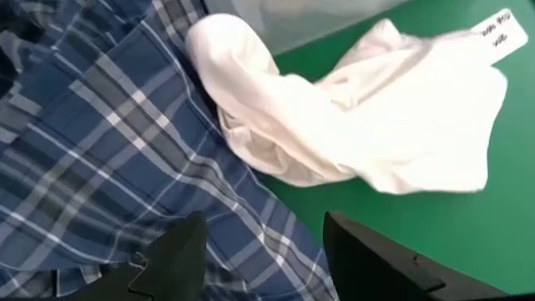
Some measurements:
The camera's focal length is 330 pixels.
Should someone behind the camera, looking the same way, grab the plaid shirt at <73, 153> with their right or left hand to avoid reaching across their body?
Left
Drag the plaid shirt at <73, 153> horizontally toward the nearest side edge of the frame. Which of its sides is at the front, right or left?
Left
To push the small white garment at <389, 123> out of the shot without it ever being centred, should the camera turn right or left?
Left
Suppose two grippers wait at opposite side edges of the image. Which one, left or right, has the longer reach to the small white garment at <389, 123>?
Left
